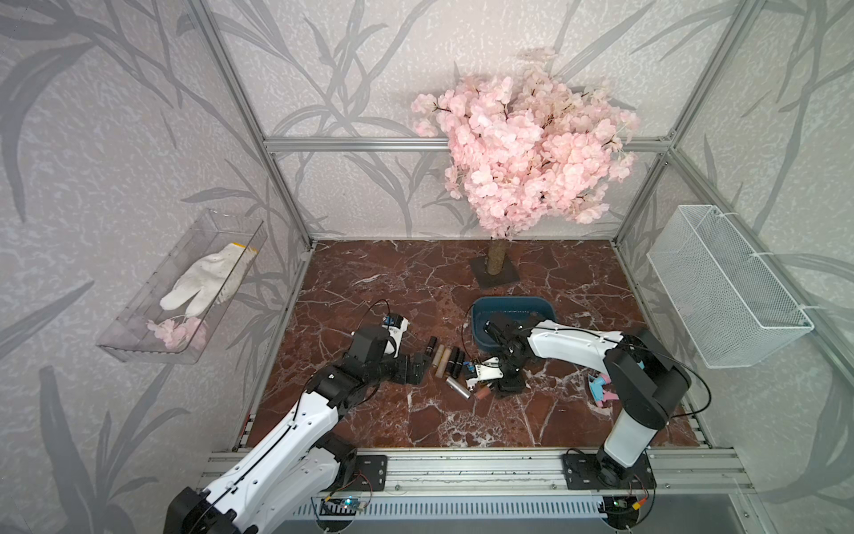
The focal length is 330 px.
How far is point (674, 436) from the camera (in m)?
0.805
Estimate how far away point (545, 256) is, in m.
1.183
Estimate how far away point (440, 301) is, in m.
1.058
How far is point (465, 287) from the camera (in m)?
1.095
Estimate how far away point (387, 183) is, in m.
1.092
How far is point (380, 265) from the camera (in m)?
1.159
